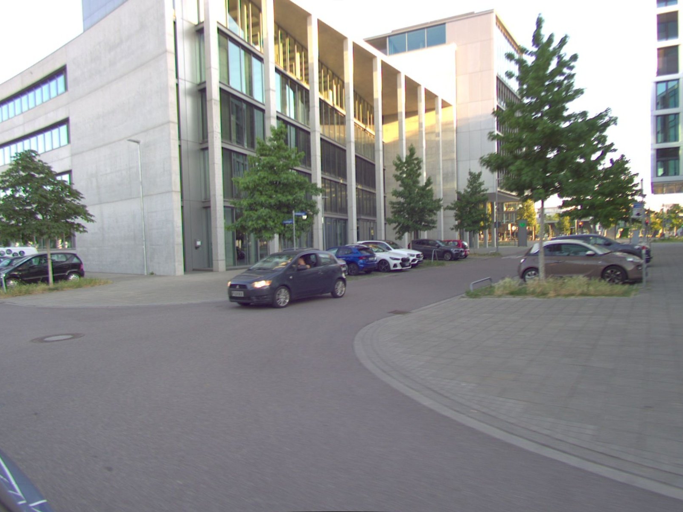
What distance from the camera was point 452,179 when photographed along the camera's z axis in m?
52.8

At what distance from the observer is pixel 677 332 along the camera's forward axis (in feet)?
20.7

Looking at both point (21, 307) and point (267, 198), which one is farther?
point (267, 198)

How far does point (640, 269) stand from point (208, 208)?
21.8m

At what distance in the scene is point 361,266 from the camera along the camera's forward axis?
69.2ft

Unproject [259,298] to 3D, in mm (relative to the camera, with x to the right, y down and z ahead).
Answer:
(-2110, 1047, 10960)

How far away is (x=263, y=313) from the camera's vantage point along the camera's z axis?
33.6 ft

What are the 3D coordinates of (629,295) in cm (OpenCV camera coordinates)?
(682, 91, 1010)

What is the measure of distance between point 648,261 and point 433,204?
16.2 meters

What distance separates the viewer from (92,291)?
17.2m

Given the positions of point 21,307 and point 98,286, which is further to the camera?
point 98,286

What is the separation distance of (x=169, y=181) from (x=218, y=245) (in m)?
4.29

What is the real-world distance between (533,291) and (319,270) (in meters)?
5.94

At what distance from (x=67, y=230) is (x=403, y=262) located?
621 inches

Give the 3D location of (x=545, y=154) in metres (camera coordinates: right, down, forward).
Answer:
(5.75, -2.78, 12.02)

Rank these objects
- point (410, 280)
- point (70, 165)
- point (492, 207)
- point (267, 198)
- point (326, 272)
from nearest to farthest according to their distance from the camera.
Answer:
point (326, 272)
point (267, 198)
point (410, 280)
point (70, 165)
point (492, 207)

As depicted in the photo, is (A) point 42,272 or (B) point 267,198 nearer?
(B) point 267,198

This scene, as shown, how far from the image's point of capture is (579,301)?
980cm

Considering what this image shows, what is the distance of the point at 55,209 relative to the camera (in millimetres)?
17630

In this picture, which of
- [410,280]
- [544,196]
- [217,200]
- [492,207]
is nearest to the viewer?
[544,196]

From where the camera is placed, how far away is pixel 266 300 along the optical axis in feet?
35.8

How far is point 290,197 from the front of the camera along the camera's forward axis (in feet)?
56.3

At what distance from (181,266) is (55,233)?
596cm
